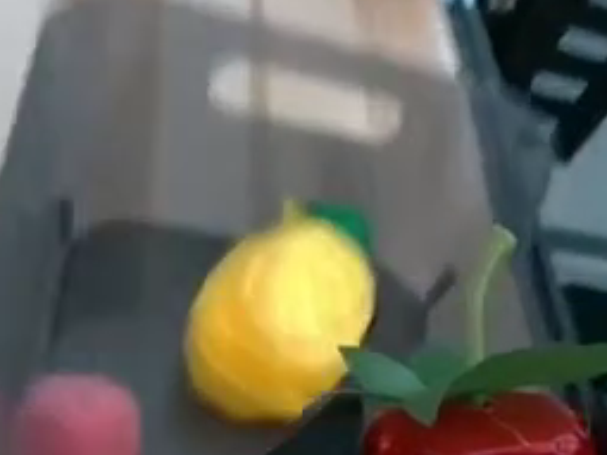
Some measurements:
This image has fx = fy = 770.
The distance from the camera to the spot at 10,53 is 0.308 m.
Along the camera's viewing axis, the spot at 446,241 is 0.265 m out.
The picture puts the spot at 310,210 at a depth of 0.241 m.
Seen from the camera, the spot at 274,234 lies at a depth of 0.219 m.
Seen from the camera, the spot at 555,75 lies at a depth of 0.600 m.
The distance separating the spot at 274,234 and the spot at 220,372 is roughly 0.042 m.
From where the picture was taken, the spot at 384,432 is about 0.095 m away.
